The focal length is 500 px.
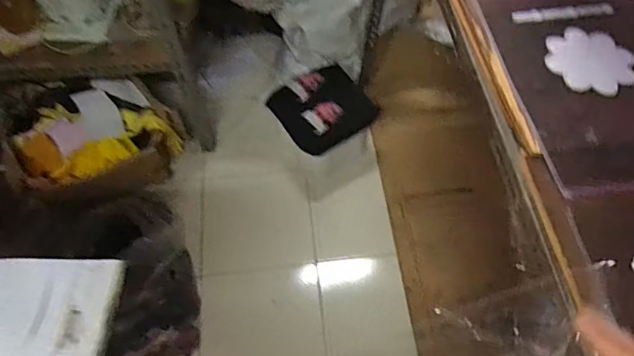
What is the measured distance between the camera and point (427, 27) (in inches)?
59.92

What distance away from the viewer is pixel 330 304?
50.32 inches

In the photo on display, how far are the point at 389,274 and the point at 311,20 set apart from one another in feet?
2.389

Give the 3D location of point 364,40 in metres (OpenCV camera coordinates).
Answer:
(0.141, -0.405, 1.467)

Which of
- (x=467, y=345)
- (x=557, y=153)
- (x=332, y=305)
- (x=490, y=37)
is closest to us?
(x=557, y=153)

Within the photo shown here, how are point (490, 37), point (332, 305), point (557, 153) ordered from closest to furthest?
point (557, 153), point (490, 37), point (332, 305)

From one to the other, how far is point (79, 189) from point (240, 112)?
0.524 meters

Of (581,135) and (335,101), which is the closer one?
(581,135)

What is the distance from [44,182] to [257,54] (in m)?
0.782

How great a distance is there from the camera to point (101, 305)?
0.431 metres

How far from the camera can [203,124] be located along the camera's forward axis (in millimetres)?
1543

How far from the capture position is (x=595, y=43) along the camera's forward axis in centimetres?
73.3

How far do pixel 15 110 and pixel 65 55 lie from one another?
0.252 m

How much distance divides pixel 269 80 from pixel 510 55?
1.026 m

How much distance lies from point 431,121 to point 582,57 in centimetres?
65.5

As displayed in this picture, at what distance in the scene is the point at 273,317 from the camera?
1254mm

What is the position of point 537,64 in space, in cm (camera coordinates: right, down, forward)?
(31.5, -16.3, 71.2)

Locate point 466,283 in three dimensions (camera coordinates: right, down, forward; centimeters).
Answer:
(36.6, 25.9, 122.0)

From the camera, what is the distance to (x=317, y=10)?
1.372 metres

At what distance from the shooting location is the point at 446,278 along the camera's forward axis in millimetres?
1254

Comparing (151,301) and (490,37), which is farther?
(151,301)

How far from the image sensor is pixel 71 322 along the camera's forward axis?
1.391 ft
